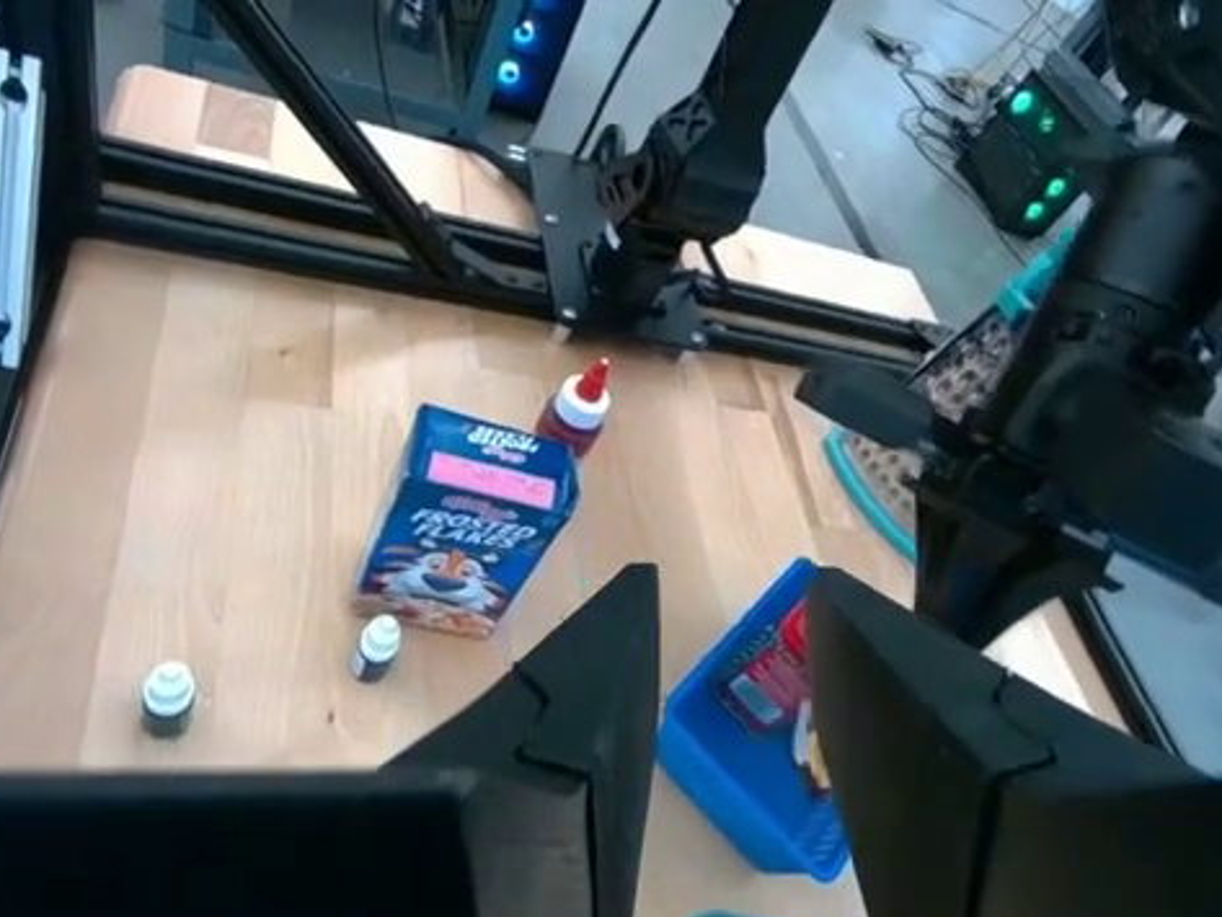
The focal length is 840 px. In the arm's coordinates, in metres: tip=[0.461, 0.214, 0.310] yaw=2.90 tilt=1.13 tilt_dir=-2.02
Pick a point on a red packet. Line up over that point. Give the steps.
Red packet: pixel (763, 678)
Where the gripper would land: below the image
Gap right in the image ~ 0.165 m
Gap up in the image ~ 0.157 m
Image right, in the arm's axes = (cos(yaw), sin(yaw)) = (cos(2.90), sin(2.90)) = (-0.971, 0.239)
Image up, in the arm's axes = (-sin(yaw), cos(yaw)) = (-0.239, -0.971)
Move = gap right * image right + gap up * image up = 0.165 * (-0.971, 0.239) + 0.157 * (-0.239, -0.971) = (-0.198, -0.113) m
New position = tip + move = (0.461, 0.214) + (-0.198, -0.113) = (0.263, 0.101) m
Distance to move = sqrt((-0.198)**2 + (-0.113)**2) = 0.228 m
Lined up to begin with (within 0.02 m)? 0.228 >= 0.02, so no
